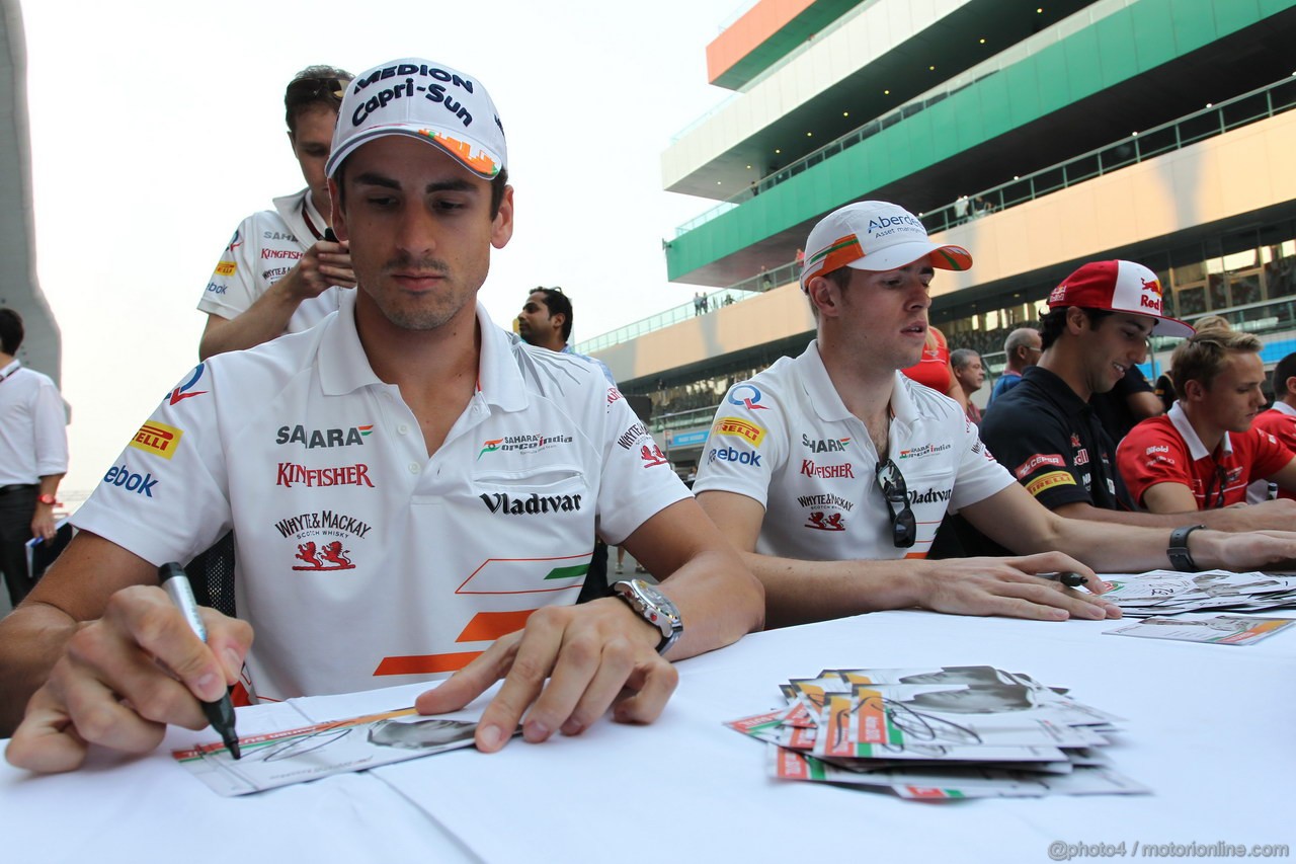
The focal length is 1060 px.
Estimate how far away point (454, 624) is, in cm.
96.1
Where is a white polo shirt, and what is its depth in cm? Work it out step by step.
Position in the image: (381, 499)
Edges: (81, 509), (687, 494)
Apparent size = √((687 − 81)² + (509 − 494)²) = 606 px
Real size ≈ 55.5 cm
Distance from the camera = focal length × real size / apparent size = 1060 × 55.5 / 606 = 97.1 cm
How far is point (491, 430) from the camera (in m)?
1.02
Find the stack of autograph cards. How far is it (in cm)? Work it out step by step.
Position in the image: (940, 735)
Edges: (726, 724), (1150, 790)
Apparent size = √((1150 − 726)² + (790 − 724)²) = 429 px
Real size ≈ 23.7 cm
Distance from the camera = focal length × real size / apparent size = 1060 × 23.7 / 429 = 58.6 cm
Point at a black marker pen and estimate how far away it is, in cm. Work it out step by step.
Position in the image: (192, 617)
Edges: (171, 562), (236, 757)
Apparent size = √((236 − 171)² + (757 − 562)²) = 206 px
Real size ≈ 12.0 cm
Distance from the camera = focal length × real size / apparent size = 1060 × 12.0 / 206 = 61.7 cm
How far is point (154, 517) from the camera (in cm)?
89.4
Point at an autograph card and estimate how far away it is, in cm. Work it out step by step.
Position in the image: (324, 750)
Edges: (189, 771), (475, 726)
Apparent size = √((475 − 189)² + (771 − 726)²) = 290 px
Real size ≈ 16.6 cm
Distance from the camera = focal length × real size / apparent size = 1060 × 16.6 / 290 = 60.7 cm
